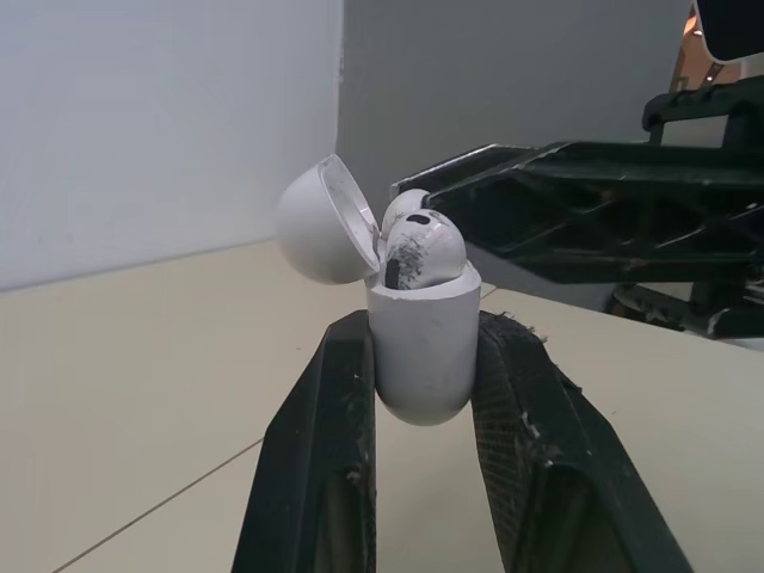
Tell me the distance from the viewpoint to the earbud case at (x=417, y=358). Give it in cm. ~7.7 cm
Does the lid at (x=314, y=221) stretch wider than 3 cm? no
